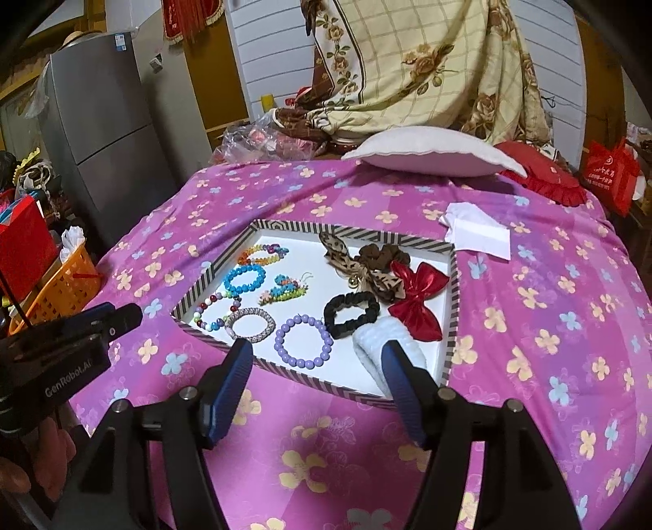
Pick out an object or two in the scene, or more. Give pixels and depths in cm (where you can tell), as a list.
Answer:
- folded white paper (479, 232): 33.8 cm
- black scrunchie (351, 315)
- red cushion (546, 175)
- red bow (416, 300): 26.8 cm
- grey fridge (102, 122)
- white fluffy band (373, 341)

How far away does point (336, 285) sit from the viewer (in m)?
0.332

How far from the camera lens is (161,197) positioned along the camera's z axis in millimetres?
1263

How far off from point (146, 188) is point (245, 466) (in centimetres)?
148.2

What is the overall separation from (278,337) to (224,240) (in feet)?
0.859

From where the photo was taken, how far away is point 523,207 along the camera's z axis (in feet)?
1.242

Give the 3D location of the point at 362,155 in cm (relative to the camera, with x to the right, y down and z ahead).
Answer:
(9.9, -25.8, 46.9)

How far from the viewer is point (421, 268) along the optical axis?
0.981 ft

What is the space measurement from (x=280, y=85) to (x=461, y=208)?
1.081m

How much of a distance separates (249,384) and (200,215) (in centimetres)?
49.2

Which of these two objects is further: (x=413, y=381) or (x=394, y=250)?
(x=394, y=250)

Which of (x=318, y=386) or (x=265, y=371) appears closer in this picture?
(x=318, y=386)

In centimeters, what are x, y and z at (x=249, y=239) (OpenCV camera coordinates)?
(-11.4, -6.9, 42.0)

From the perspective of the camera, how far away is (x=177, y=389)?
0.823 feet

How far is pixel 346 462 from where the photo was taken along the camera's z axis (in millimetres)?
177

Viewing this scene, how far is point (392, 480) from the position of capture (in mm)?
157

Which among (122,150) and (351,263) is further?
(122,150)

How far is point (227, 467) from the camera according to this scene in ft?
0.596
